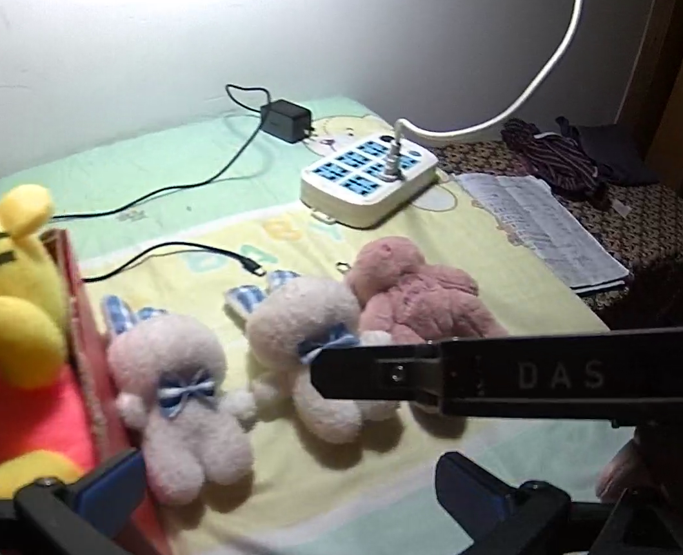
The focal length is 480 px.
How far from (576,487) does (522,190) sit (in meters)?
0.644

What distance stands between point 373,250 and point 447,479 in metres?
0.280

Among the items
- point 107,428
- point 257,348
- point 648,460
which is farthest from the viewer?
point 257,348

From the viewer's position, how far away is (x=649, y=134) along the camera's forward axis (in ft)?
3.945

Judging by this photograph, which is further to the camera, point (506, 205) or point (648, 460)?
point (506, 205)

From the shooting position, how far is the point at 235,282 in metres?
0.424

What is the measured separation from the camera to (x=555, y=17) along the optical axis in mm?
871

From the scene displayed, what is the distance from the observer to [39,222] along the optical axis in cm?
19.1

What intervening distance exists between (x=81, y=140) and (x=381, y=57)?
1.629 feet

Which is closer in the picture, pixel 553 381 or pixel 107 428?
pixel 553 381

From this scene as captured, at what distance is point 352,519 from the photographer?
0.275 meters

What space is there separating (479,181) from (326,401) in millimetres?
641

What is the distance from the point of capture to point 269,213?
0.507m

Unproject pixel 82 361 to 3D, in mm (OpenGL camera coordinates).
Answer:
(-116, -35, -190)

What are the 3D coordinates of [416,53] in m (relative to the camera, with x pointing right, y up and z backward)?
(0.139, 0.403, -0.788)

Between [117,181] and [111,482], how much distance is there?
0.518 m

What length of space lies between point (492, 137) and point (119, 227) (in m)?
0.836

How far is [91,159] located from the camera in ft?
1.890

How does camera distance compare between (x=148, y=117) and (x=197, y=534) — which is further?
(x=148, y=117)

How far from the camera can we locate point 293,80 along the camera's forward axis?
0.711 m

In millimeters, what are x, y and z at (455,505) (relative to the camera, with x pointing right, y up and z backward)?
(31, -59, -113)

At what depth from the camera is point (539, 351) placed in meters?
0.096

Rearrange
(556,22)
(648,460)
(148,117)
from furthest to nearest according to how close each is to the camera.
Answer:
(556,22)
(148,117)
(648,460)
